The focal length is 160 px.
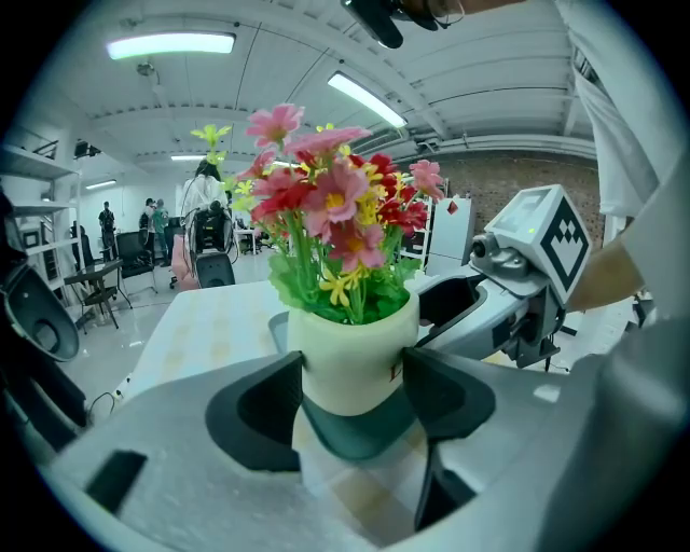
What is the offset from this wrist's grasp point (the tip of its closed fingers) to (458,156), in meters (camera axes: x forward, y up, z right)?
(2.042, 2.057, 1.895)

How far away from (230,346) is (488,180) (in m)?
3.317

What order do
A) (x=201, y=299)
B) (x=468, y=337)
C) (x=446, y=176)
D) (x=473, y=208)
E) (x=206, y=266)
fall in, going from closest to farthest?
(x=468, y=337) < (x=201, y=299) < (x=206, y=266) < (x=473, y=208) < (x=446, y=176)

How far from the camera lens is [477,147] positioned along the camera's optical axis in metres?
1.701

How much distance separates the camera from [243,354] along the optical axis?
183 mm

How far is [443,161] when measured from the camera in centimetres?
237.4

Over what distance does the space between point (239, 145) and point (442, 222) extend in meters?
4.607

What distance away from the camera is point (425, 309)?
0.189 meters

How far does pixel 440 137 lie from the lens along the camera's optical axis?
2.025 metres

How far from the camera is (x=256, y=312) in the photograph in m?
0.288

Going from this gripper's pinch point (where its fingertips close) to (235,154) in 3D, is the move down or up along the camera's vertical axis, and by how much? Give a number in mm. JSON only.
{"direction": "up", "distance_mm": 3137}

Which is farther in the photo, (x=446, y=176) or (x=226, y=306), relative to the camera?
(x=446, y=176)

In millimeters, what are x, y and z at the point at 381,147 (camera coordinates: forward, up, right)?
(2641, 2398, 612)

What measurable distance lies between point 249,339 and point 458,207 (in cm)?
256.8

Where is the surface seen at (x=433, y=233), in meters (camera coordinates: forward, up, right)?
(2.258, 0.581, 1.279)

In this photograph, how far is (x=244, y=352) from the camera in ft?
0.616

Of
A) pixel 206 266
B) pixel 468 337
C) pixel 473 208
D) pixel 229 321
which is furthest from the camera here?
pixel 473 208

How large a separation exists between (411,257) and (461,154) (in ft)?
6.745

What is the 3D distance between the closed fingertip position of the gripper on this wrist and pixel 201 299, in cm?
40.3

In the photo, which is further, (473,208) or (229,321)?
(473,208)

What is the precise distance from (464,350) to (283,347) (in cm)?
21.8

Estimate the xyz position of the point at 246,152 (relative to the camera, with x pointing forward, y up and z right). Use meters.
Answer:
(3.248, 3.118, -2.680)

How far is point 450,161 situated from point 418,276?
3.021 m

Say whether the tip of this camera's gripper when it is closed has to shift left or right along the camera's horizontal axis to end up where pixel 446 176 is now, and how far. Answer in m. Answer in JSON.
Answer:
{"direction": "right", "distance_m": 1.740}

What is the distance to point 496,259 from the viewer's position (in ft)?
0.415

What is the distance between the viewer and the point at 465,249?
6.534ft
